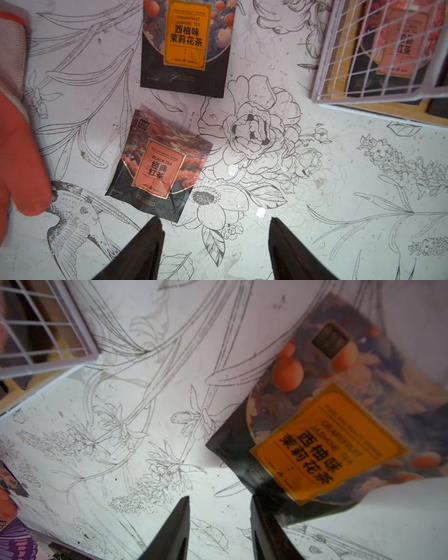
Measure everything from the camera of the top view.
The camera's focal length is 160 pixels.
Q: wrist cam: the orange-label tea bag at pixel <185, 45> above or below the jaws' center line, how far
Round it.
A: Up by 9 centimetres
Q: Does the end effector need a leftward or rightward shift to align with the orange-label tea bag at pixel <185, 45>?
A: Left
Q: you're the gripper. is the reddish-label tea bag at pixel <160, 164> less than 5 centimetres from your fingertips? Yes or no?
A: No
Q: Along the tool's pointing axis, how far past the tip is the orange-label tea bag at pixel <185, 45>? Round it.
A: 9 centimetres
